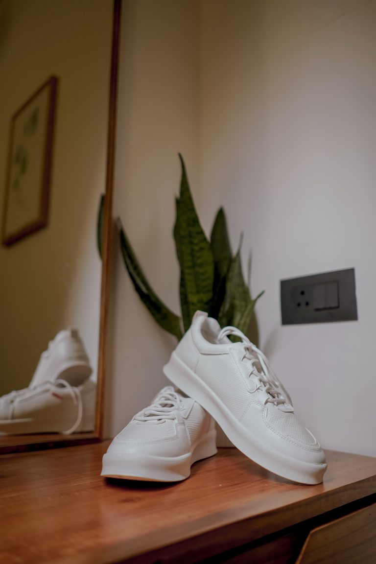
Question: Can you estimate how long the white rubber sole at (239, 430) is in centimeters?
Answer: 25.3

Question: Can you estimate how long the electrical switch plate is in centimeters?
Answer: 12.8

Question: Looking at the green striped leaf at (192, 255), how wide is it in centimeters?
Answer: 6.0

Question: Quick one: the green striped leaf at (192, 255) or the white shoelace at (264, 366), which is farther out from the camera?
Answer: green striped leaf

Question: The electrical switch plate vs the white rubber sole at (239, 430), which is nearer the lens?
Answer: white rubber sole

